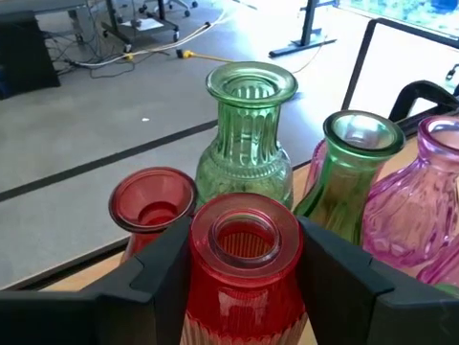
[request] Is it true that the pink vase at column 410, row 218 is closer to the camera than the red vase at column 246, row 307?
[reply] no
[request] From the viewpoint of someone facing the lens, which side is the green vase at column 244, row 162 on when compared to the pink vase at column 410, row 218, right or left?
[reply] right
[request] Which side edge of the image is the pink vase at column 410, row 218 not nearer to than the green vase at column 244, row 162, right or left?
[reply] left
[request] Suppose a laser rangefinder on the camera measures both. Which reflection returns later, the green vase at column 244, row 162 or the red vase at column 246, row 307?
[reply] the green vase
